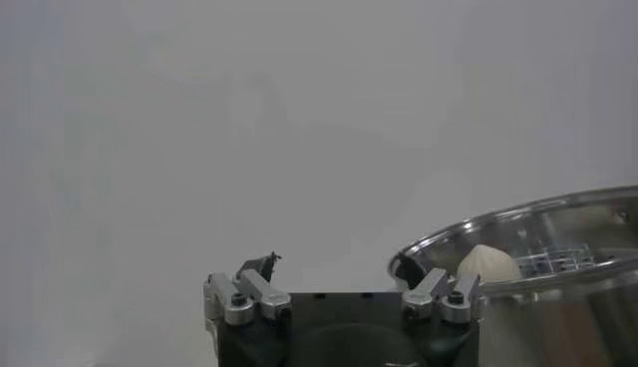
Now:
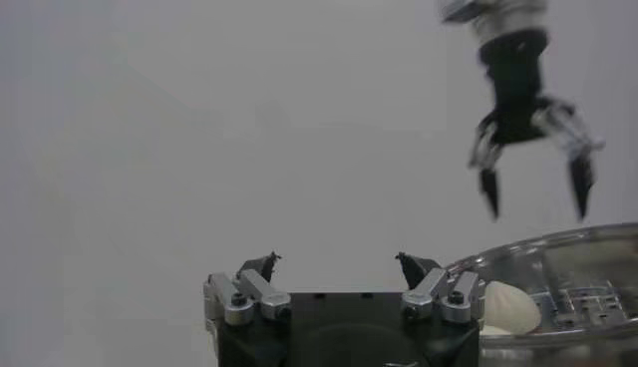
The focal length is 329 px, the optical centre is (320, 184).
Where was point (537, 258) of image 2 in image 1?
[522, 225]
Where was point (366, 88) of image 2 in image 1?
[361, 58]
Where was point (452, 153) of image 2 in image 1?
[444, 125]
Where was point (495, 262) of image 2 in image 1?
[483, 228]
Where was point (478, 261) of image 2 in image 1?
[467, 227]
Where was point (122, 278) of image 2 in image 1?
[119, 246]
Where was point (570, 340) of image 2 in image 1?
[544, 285]
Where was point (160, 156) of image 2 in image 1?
[154, 125]
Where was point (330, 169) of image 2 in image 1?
[324, 139]
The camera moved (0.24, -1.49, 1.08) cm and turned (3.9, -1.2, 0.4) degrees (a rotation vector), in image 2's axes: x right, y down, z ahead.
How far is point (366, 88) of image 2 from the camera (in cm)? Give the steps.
Same point in image 1: (361, 58)
Lens distortion: small
With the camera's turn undone = (361, 58) rotated by (-3.9, 1.2, -0.4) degrees = (366, 82)
Disparity in y = 82 - 88 = -6 px, too small to triangulate
Estimated depth ≈ 68.4 cm
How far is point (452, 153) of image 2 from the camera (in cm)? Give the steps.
Same point in image 1: (444, 125)
Lens distortion: small
With the camera's turn undone = (444, 125) rotated by (-3.9, 1.2, -0.4) degrees = (450, 147)
Disparity in y = 147 - 153 = -6 px, too small to triangulate
Estimated depth ≈ 66.7 cm
